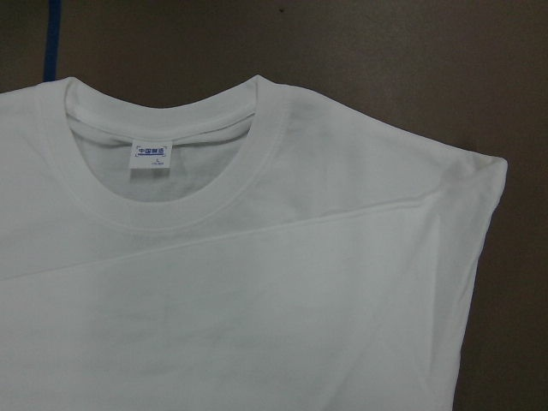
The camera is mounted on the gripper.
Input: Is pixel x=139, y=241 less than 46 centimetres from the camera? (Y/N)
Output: Y
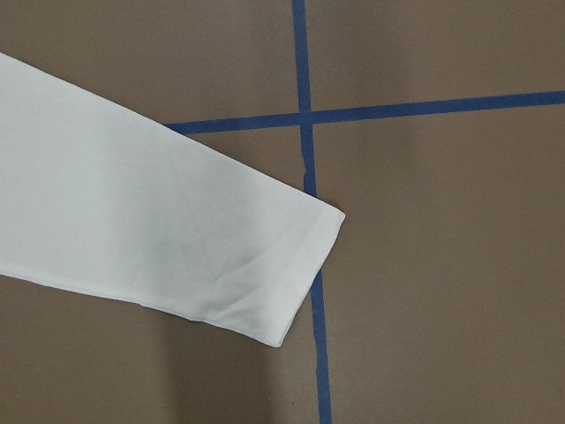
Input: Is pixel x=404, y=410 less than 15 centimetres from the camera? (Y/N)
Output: N
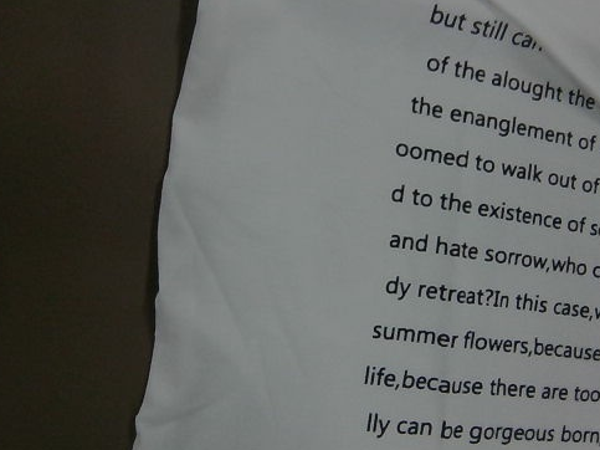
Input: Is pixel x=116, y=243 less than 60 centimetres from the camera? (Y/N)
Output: Y
